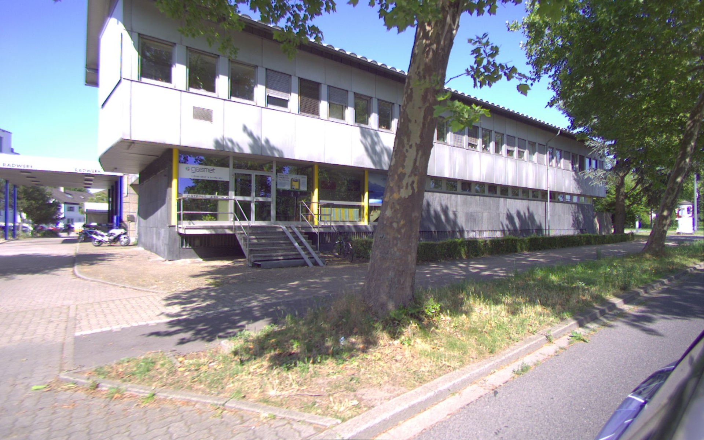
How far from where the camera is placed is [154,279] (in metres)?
9.05

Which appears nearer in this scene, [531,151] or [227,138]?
[227,138]

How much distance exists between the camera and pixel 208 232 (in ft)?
41.2

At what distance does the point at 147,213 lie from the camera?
17.0 metres

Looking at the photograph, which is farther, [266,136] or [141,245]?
[141,245]

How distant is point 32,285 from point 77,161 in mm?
18678

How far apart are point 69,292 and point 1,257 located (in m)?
12.0

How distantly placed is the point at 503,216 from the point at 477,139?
19.5ft

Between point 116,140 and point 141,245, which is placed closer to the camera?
point 116,140

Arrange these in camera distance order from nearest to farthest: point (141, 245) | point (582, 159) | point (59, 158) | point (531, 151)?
1. point (141, 245)
2. point (59, 158)
3. point (531, 151)
4. point (582, 159)

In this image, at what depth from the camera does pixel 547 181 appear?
1120 inches

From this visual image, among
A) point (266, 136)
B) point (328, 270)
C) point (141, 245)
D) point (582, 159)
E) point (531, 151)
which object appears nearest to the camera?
point (328, 270)

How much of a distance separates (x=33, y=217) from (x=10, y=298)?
39.9 m

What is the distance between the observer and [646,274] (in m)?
9.03

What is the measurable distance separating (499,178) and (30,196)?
4435 cm

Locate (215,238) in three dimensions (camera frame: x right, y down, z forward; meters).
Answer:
(-5.01, 0.85, 13.90)

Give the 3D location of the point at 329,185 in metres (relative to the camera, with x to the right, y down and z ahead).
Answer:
(-1.01, -1.65, 20.59)

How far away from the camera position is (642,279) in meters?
8.10

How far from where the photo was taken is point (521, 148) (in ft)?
86.5

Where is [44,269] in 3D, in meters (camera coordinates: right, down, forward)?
(-9.51, 1.62, 11.45)

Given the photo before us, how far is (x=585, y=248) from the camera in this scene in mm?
18740

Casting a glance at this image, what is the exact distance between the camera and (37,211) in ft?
124

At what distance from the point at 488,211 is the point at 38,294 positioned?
2335 cm
